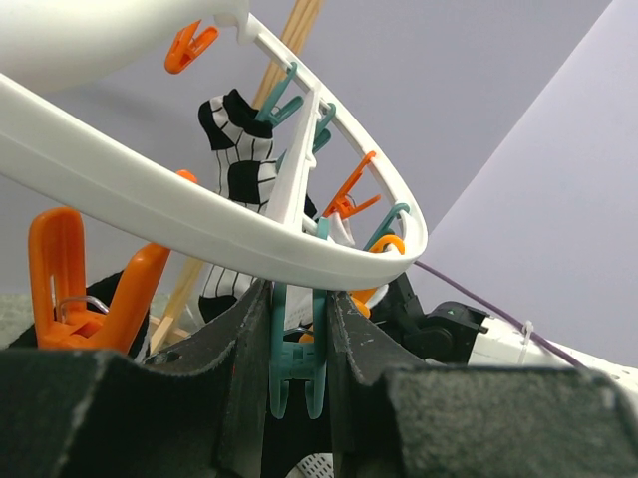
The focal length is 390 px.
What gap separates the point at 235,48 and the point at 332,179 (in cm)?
28.4

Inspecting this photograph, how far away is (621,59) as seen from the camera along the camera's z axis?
0.727 meters

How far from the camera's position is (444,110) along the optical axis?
28.28 inches

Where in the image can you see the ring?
(199, 214)

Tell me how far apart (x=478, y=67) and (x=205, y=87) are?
1.618ft

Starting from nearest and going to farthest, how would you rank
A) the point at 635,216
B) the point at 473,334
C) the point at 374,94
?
the point at 473,334 < the point at 374,94 < the point at 635,216

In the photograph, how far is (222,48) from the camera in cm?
45.5

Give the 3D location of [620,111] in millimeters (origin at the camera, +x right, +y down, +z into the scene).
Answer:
(566, -244, 720)

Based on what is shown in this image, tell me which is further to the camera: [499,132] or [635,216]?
[499,132]

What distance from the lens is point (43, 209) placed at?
1.567 ft

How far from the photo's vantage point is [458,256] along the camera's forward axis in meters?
0.938

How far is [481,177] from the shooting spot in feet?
2.989

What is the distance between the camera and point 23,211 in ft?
1.534

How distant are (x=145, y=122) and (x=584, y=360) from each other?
1.850ft

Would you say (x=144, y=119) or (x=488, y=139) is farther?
(x=488, y=139)

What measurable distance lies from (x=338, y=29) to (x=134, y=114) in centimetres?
28.6

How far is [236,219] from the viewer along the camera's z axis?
96mm

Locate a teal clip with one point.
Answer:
(296,360)

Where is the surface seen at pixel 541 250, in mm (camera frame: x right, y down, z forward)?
(463, 18, 799)
